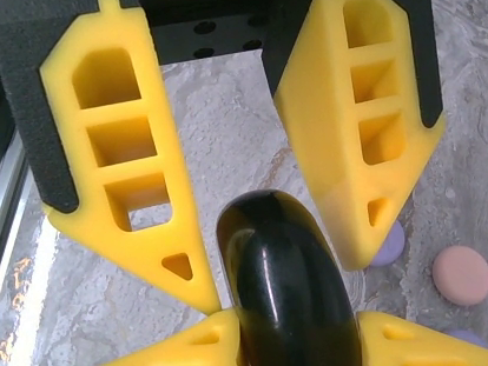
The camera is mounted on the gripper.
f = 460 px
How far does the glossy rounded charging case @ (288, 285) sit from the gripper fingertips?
20 mm
